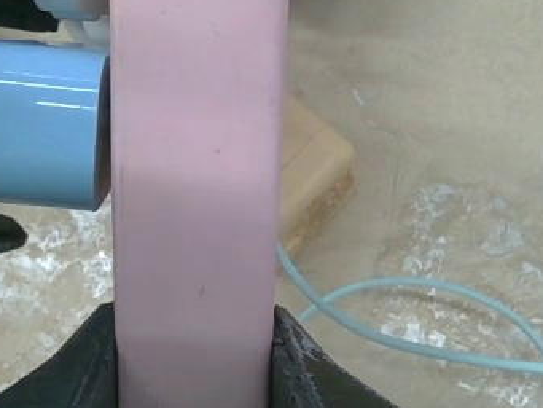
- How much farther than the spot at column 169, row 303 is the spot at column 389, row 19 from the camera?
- 21.4 centimeters
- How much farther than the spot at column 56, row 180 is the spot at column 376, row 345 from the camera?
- 18.7 centimeters
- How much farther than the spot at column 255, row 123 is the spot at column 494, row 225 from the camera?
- 18.9 centimeters
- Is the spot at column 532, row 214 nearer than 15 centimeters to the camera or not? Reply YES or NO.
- NO
